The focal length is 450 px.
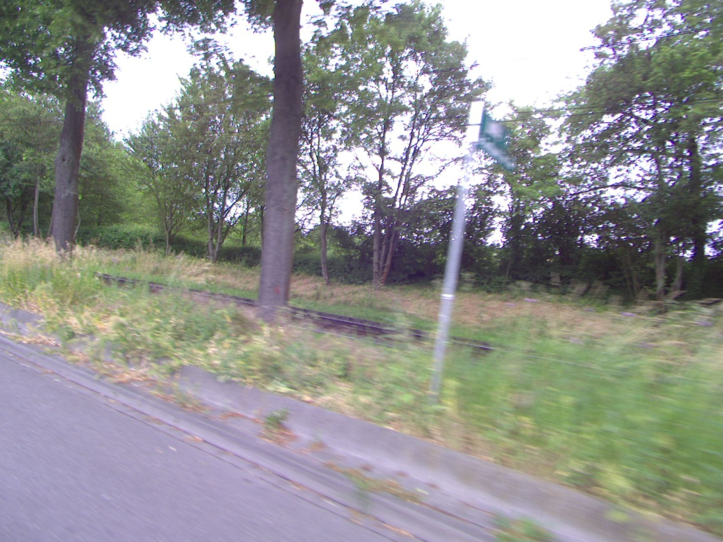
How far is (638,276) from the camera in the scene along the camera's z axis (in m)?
19.4

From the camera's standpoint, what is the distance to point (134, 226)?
38589mm

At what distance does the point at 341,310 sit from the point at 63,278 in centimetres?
1143

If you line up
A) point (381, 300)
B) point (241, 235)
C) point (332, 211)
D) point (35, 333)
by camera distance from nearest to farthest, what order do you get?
1. point (35, 333)
2. point (381, 300)
3. point (332, 211)
4. point (241, 235)

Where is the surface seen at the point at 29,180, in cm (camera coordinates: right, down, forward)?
(-2723, -713, 3626)

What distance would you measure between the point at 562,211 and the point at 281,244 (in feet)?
54.6

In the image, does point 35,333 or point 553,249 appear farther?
point 553,249

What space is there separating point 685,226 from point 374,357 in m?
14.3

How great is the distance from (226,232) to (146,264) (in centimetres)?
510

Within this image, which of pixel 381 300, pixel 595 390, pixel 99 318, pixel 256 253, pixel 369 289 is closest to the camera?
pixel 595 390

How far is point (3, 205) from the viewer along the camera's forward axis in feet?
122

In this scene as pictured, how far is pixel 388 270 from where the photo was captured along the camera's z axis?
74.0ft

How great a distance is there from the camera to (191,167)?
2896 centimetres

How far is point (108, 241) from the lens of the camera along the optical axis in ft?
113

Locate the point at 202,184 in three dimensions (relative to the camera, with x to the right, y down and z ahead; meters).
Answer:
(-9.62, -5.01, 26.88)

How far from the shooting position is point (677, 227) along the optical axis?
15.6m

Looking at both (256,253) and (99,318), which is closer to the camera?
(99,318)

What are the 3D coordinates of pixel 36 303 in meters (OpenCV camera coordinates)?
(-5.46, 0.53, 7.38)

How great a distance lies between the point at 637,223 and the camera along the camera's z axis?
17.0 meters

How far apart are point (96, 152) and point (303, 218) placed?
17286mm

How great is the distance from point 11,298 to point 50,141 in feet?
108

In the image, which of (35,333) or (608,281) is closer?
(35,333)

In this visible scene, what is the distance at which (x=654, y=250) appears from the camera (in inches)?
744
